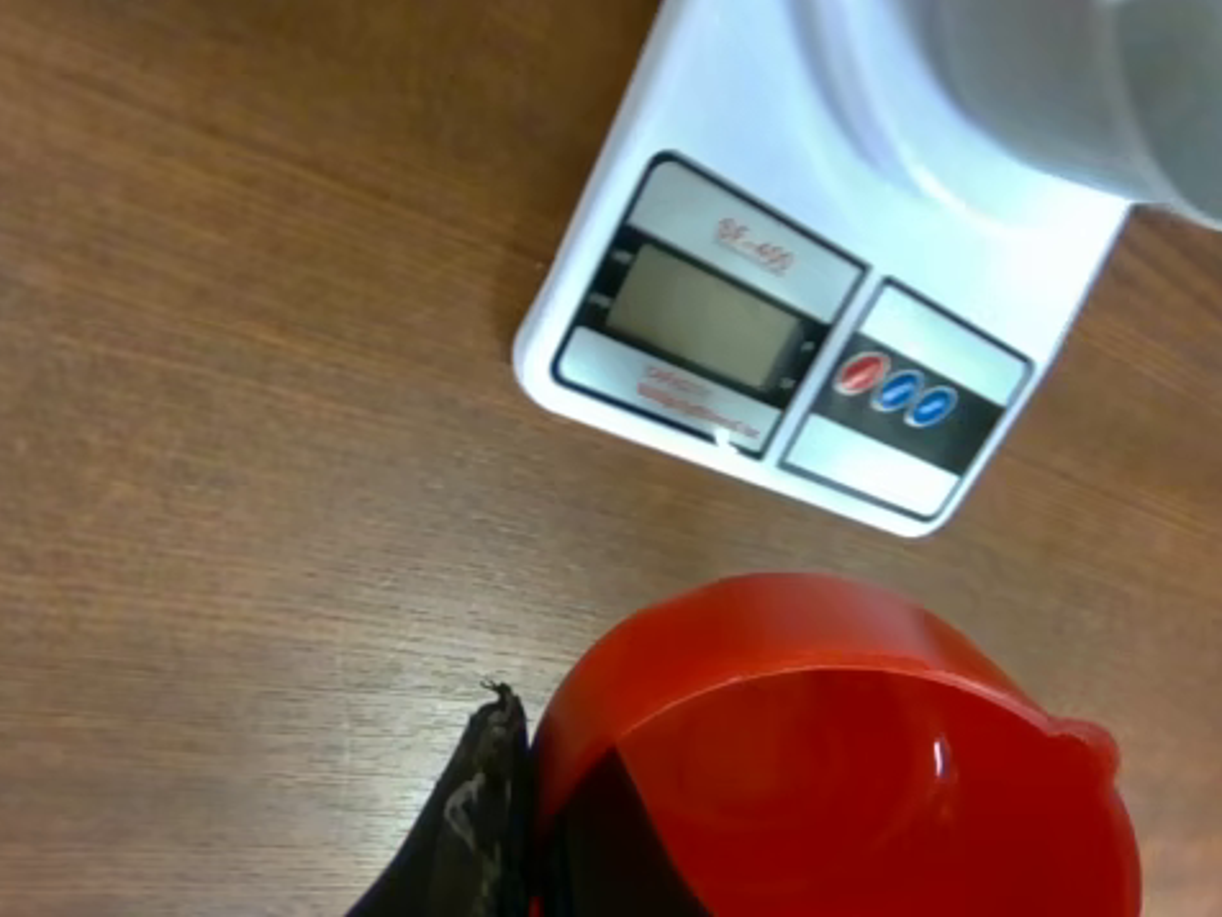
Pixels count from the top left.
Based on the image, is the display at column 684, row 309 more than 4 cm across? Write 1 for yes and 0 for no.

0

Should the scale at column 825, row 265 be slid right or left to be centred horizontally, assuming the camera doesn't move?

left

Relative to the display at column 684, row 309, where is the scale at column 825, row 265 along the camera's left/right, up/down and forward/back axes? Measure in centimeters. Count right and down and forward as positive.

[+3.6, -1.2, +0.8]

